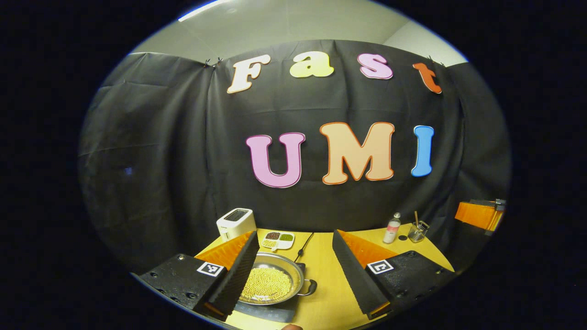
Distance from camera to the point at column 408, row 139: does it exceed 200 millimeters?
yes
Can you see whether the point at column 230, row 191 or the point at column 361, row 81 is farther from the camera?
point at column 230, row 191
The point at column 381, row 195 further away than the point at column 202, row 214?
no
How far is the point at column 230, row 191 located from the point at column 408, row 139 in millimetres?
984
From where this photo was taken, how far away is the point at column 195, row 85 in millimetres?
620
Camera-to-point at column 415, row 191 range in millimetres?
563
